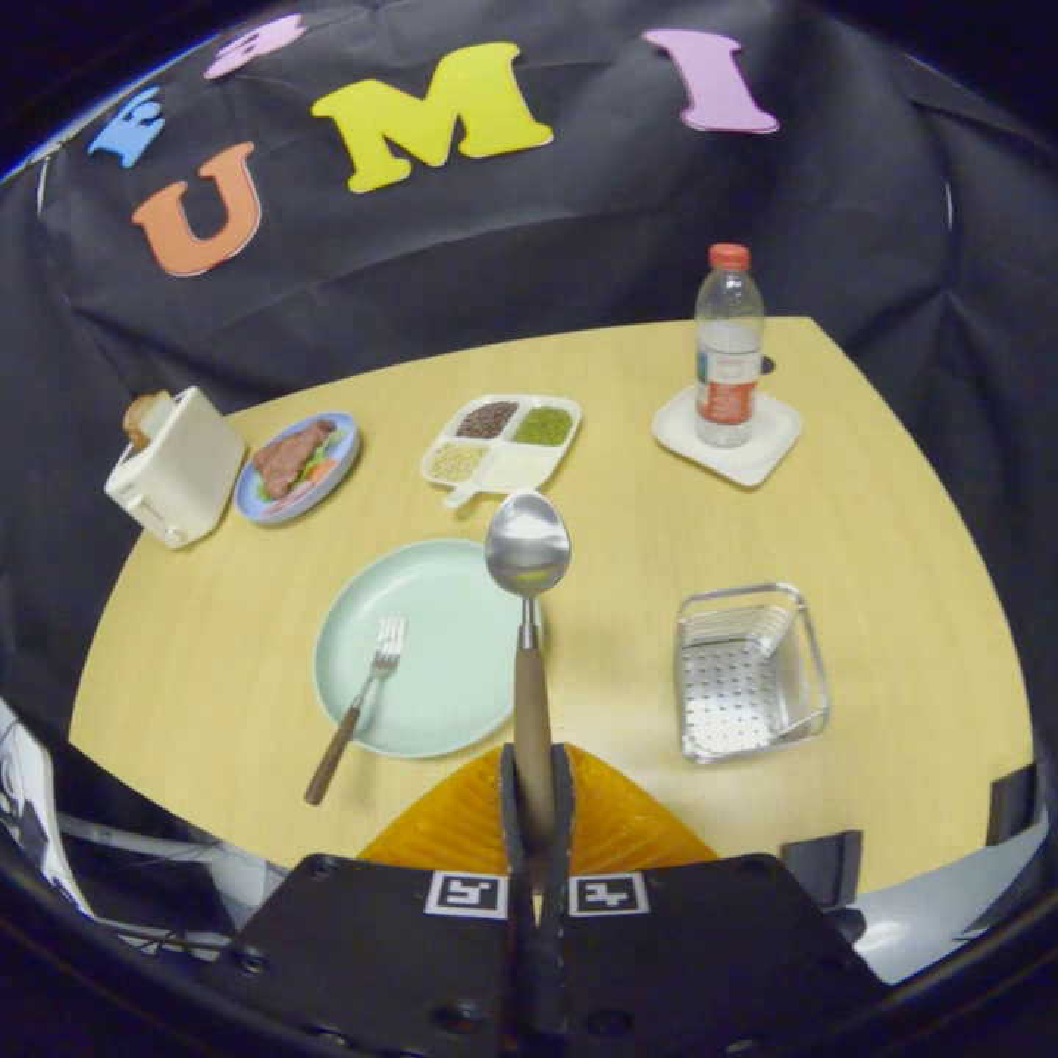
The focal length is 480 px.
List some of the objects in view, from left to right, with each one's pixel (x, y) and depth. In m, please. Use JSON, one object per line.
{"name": "white toaster", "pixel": [178, 485], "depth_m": 0.472}
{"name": "mint green plate", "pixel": [450, 688], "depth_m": 0.349}
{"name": "white divided dish", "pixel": [507, 466], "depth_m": 0.484}
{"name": "plastic water bottle", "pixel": [729, 306], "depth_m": 0.333}
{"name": "clear rectangular basket", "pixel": [748, 663], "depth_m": 0.311}
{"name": "white divided dish", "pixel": [776, 425], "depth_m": 0.461}

